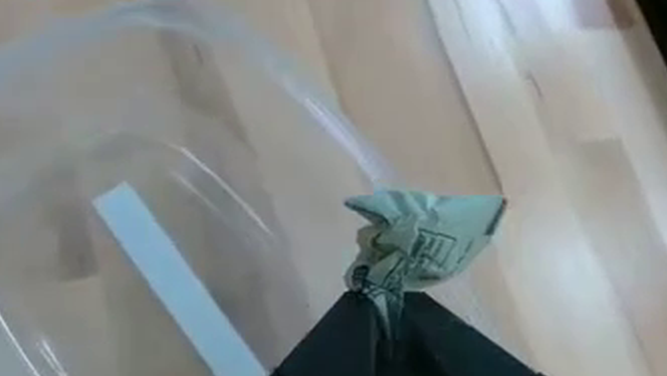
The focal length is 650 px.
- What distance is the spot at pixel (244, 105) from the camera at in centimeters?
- Roughly 21 centimeters
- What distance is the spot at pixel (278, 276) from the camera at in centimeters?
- Roughly 19 centimeters
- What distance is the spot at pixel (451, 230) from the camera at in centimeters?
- Roughly 11 centimeters
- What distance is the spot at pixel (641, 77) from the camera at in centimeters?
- Roughly 30 centimeters
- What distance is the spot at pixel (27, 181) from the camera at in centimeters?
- Roughly 17 centimeters
